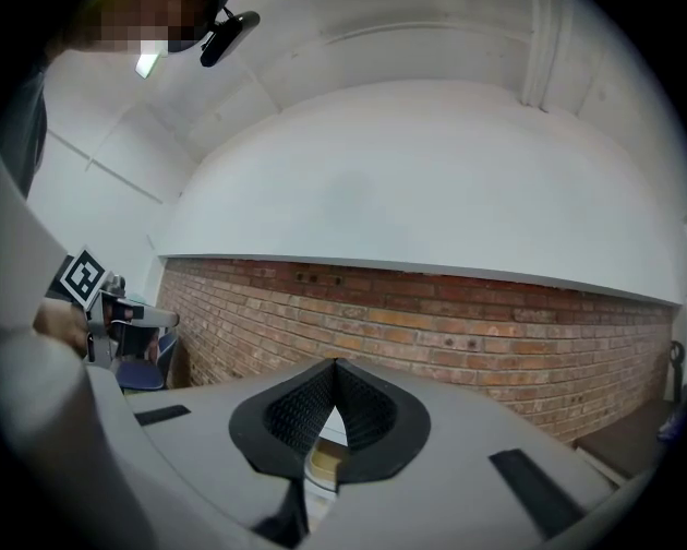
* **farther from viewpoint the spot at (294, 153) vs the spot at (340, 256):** spot at (294, 153)
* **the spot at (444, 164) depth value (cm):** 54.5
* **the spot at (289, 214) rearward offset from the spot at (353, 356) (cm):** 12.2
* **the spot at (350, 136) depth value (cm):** 76.7
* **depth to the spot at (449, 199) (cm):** 50.1
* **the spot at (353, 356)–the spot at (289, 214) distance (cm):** 66.9
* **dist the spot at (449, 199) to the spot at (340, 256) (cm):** 44.6
